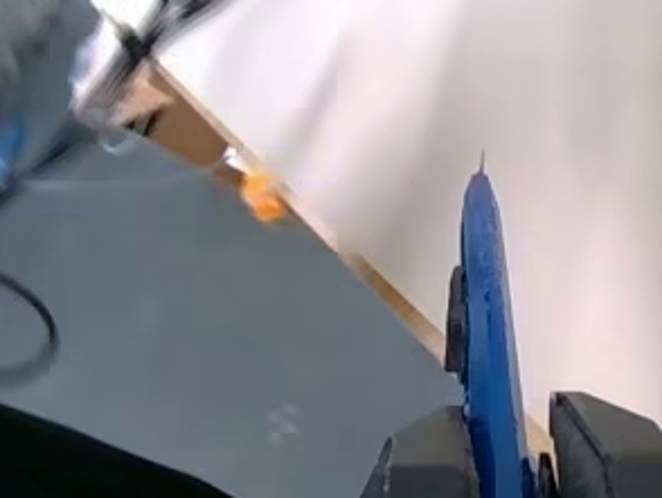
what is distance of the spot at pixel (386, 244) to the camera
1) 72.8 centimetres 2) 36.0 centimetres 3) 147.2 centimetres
2) 36.0 centimetres
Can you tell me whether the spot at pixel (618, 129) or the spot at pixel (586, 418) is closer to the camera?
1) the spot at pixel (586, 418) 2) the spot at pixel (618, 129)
1) the spot at pixel (586, 418)
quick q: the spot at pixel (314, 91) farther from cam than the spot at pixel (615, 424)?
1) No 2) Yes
2) Yes
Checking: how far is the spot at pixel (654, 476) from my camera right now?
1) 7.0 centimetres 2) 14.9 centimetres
1) 7.0 centimetres
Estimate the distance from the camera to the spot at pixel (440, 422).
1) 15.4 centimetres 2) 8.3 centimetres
2) 8.3 centimetres
